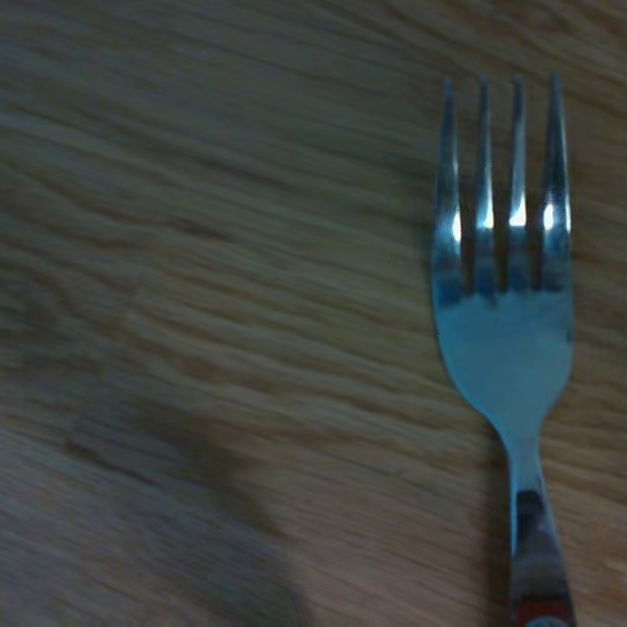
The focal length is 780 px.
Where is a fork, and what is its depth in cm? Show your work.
Pixel: (503, 314)
Edge pixels: (442, 353), (571, 350)
Apparent size = √((571 − 442)² + (353 − 350)²) = 129 px
Actual size ≈ 2.5 cm
Depth = focal length × actual size / apparent size = 780 × 2.5 / 129 = 15.1 cm
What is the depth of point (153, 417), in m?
0.153
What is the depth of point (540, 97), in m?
0.163
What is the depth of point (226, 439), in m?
0.153
